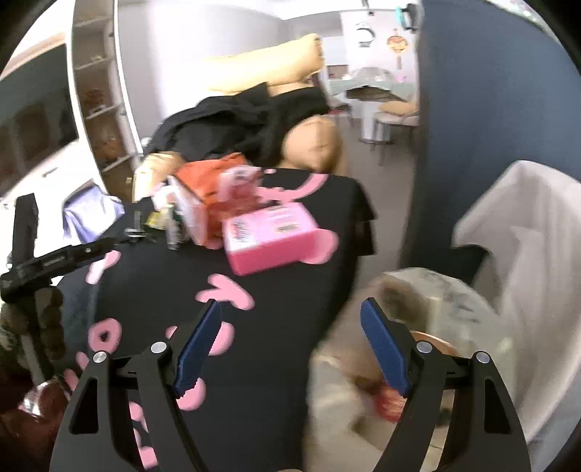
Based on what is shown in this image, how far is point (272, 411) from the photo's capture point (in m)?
0.154

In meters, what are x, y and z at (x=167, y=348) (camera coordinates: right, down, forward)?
(-0.045, 0.038, 0.066)

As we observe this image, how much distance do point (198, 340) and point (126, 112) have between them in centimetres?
204.6

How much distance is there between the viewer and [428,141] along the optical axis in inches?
11.22

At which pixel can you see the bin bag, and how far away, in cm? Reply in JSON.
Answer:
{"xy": [447, 301], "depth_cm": 20.3}

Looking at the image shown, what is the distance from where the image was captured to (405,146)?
2.343m

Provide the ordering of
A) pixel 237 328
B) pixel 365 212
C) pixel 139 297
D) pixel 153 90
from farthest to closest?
1. pixel 153 90
2. pixel 365 212
3. pixel 139 297
4. pixel 237 328

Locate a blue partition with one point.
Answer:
[483,91]

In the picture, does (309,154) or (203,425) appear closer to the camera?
(203,425)

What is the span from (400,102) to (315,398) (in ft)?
7.718

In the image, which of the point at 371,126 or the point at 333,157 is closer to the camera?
the point at 333,157

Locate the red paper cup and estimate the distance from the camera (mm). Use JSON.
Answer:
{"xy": [392, 403], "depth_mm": 142}

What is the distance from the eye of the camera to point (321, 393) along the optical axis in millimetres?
151

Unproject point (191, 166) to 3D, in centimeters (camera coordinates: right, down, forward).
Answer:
(-12.7, -9.9, 25.4)

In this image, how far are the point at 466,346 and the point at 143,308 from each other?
381 mm

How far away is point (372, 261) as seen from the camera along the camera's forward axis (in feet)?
3.398

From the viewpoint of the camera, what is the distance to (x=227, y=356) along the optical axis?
0.197m

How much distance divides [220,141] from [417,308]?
26.64 inches

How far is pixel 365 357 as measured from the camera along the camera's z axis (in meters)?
0.155

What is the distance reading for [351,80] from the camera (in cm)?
193.8

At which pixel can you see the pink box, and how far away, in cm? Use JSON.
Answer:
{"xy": [269, 236], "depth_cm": 26.3}
